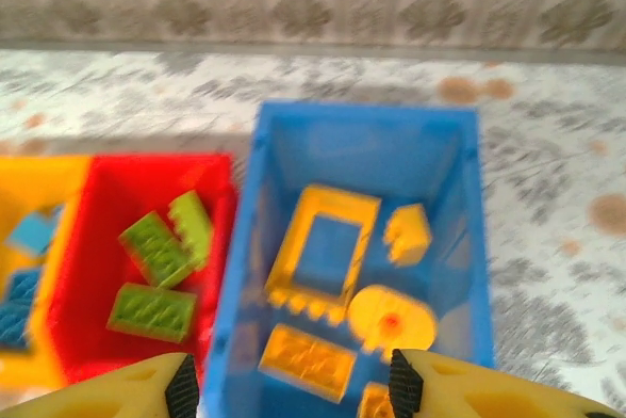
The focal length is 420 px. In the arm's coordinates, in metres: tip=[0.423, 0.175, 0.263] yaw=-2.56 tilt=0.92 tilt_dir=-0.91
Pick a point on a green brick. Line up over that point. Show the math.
Green brick: pixel (151, 312)
Going straight down, the gripper lands at: (323, 408)
Gap right in the picture ~ -0.136 m
Gap up in the picture ~ 0.072 m
Picture right, in the arm's axes = (cos(yaw), sin(yaw)) = (cos(-2.56), sin(-2.56)) = (-0.836, -0.549)
Picture up, in the arm's axes = (-sin(yaw), cos(yaw)) = (0.549, -0.836)
Move = gap right * picture right + gap up * picture up = -0.136 * (-0.836, -0.549) + 0.072 * (0.549, -0.836) = (0.153, 0.014) m
Target = tip + move = (0.423, 0.175) + (0.153, 0.014) = (0.576, 0.189) m
Distance to move = sqrt(0.153**2 + 0.014**2) = 0.154 m
Lined up to begin with (within 0.02 m)? 0.154 >= 0.02, so no
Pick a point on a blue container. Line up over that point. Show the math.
Blue container: pixel (402, 156)
Going straight down, the gripper lands at: (323, 408)
Gap right in the picture ~ 0.071 m
Gap up in the picture ~ 0.174 m
Picture right, in the arm's axes = (cos(yaw), sin(yaw)) = (cos(-2.56), sin(-2.56)) = (-0.836, -0.549)
Picture up, in the arm's axes = (-sin(yaw), cos(yaw)) = (0.549, -0.836)
Move = gap right * picture right + gap up * picture up = 0.071 * (-0.836, -0.549) + 0.174 * (0.549, -0.836) = (0.036, -0.184) m
Target = tip + move = (0.423, 0.175) + (0.036, -0.184) = (0.459, -0.009) m
Distance to move = sqrt(0.036**2 + (-0.184)**2) = 0.187 m
Lined up to begin with (within 0.02 m)? 0.187 >= 0.02, so no
